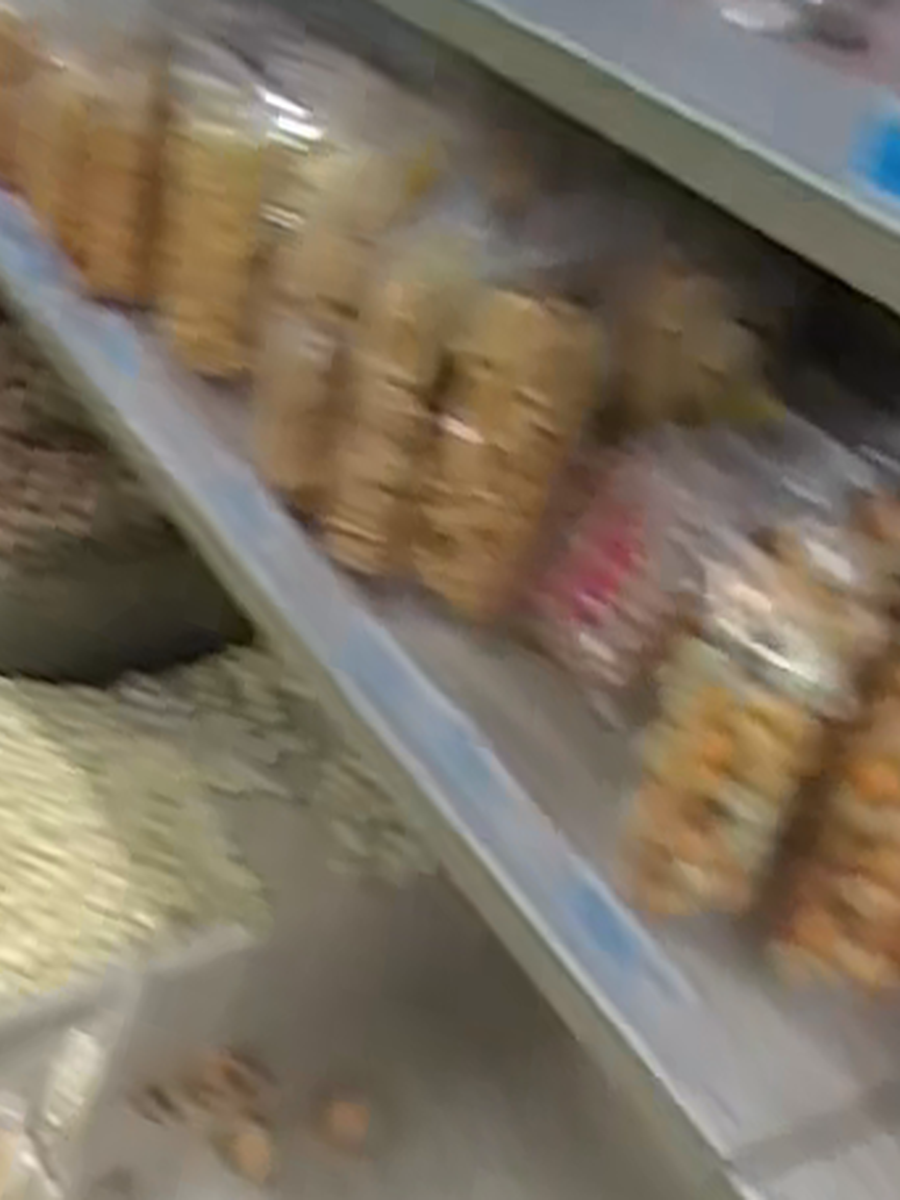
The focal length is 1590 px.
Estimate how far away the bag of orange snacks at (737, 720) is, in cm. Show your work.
Edge pixels: (836, 527), (650, 918)
Real size ≈ 18.3 cm
Apparent size = √((836 - 650)² + (918 - 527)²) = 433 px
Distance from the camera = focal length × real size / apparent size = 1590 × 18.3 / 433 = 67.2 cm
